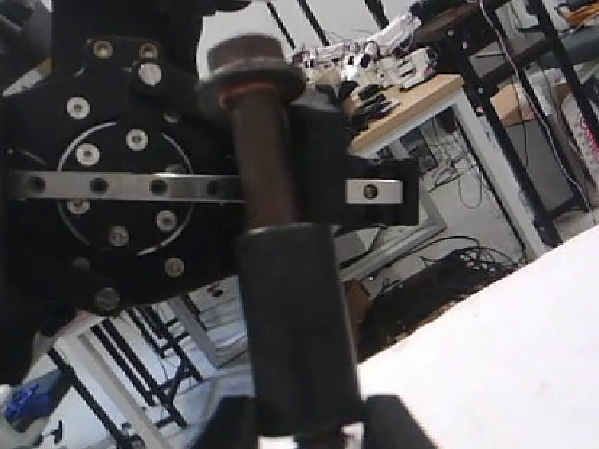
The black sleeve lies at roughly 4 inches from the camera.
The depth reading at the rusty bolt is 5 inches.
